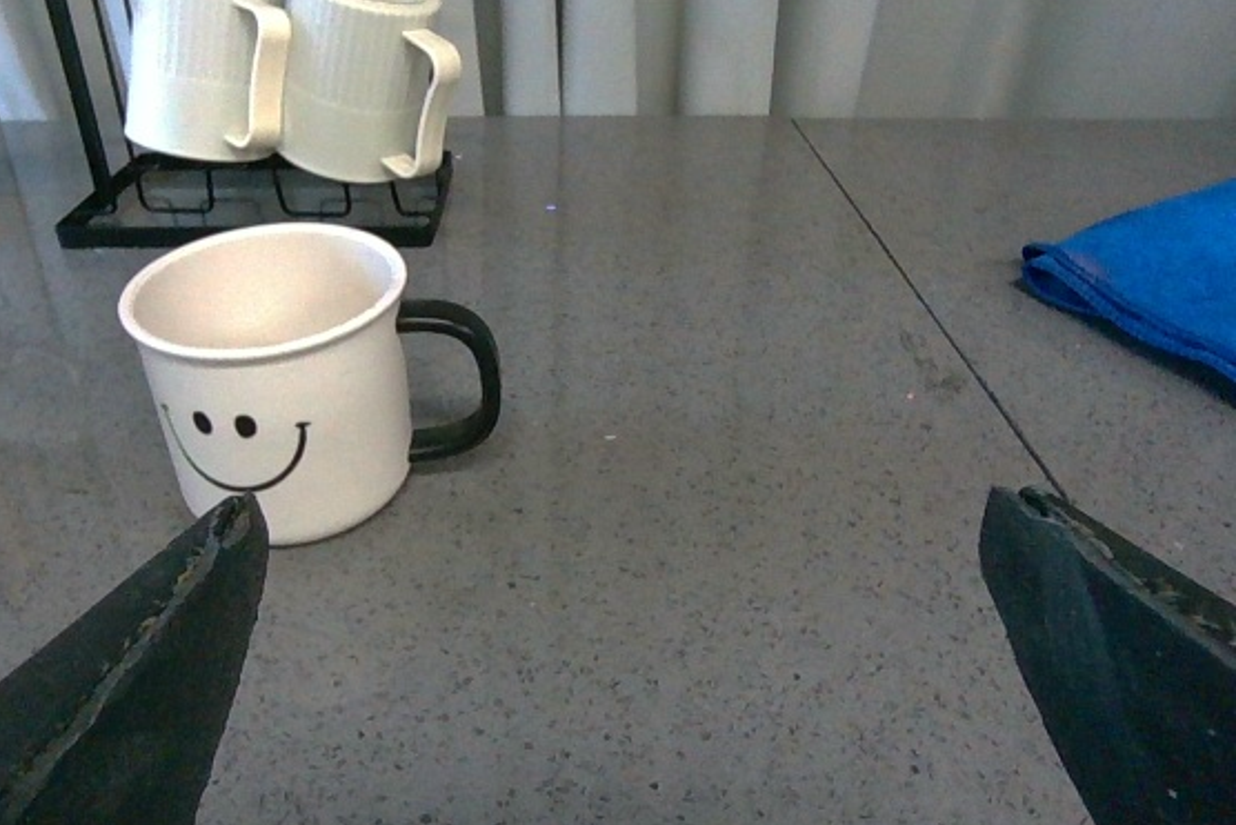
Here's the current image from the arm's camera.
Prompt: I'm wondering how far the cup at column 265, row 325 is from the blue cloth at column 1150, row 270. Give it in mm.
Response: Looks like 419 millimetres.

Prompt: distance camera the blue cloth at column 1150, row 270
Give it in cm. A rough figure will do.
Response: Maybe 43 centimetres.

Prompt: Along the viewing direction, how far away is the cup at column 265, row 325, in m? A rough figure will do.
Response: Roughly 0.35 metres from the viewpoint.

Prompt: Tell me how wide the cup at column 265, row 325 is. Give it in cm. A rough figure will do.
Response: Close to 11 centimetres.

